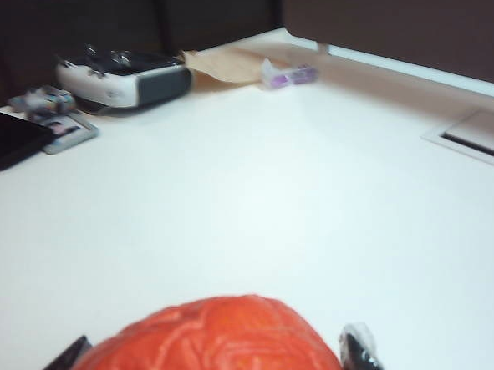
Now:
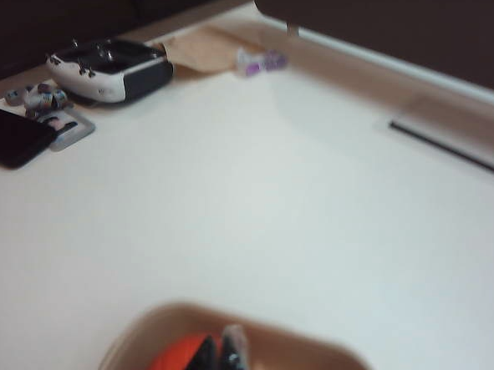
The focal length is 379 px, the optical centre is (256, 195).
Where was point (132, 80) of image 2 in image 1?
[145, 86]
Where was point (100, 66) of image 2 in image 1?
[113, 70]
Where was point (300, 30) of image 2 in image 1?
[332, 49]
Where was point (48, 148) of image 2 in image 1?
[43, 150]
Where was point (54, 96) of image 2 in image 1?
[59, 99]
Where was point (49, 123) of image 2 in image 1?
[51, 127]
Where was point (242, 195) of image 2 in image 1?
[263, 205]
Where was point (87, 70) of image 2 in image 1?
[97, 72]
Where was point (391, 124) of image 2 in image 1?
[443, 136]
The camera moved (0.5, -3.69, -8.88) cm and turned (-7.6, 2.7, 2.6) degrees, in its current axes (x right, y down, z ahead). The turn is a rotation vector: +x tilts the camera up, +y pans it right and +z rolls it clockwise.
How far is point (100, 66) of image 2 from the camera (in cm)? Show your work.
Match in image 1: (113, 70)
Lens distortion: small
With the camera's turn undone = (113, 70) rotated by (7.6, -2.7, -2.6) degrees = (76, 16)
Shift in y = 16 - 66 = -50 px
Pixels from centre = 16 - 195 = -179 px
Depth = (focal length * move down - pixels from centre * move ahead) / shift = (379 * (-3.69) - (-179) * (-8.88)) / (-50) = (-1398.51 - 1589.52) / (-50) = -2988.03 / (-50) = 59.8 cm
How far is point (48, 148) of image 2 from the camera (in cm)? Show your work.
Match in image 1: (43, 150)
Lens distortion: small
With the camera's turn undone = (43, 150) rotated by (7.6, -2.7, -2.6) degrees = (10, 107)
Shift in y = 107 - 148 = -41 px
Pixels from centre = 107 - 195 = -88 px
Depth = (focal length * move down - pixels from centre * move ahead) / shift = (379 * (-3.69) - (-88) * (-8.88)) / (-41) = (-1398.51 - 781.44) / (-41) = -2179.95 / (-41) = 53.2 cm
